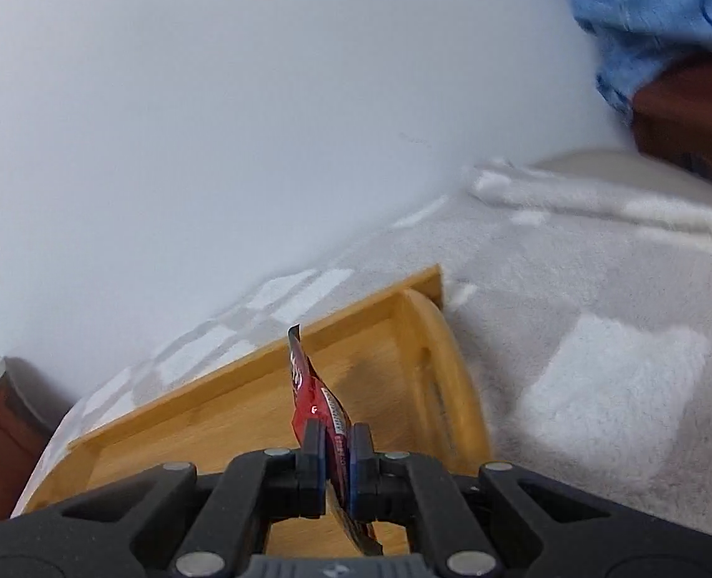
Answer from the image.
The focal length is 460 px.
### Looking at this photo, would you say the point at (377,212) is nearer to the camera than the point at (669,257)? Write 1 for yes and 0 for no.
0

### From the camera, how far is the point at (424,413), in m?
0.217 m

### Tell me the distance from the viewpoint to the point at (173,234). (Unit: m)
0.553 m

